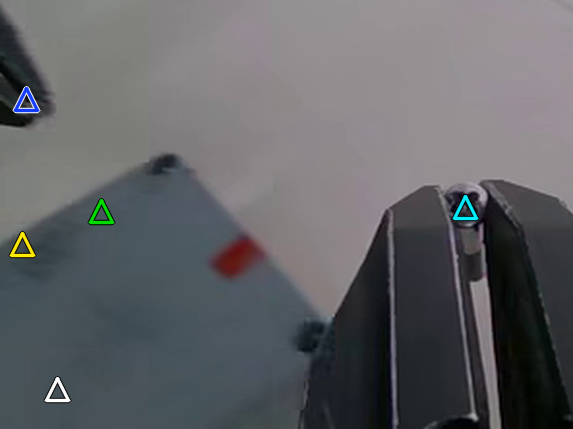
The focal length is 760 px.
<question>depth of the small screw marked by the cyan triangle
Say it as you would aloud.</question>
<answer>Nine centimetres</answer>
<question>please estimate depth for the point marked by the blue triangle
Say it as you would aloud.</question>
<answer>Nineteen centimetres</answer>
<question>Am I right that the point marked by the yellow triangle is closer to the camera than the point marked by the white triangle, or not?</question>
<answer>No</answer>
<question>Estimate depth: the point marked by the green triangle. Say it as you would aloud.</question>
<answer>Eighteen centimetres</answer>
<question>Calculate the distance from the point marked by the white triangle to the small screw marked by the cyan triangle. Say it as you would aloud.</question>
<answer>Ten centimetres</answer>
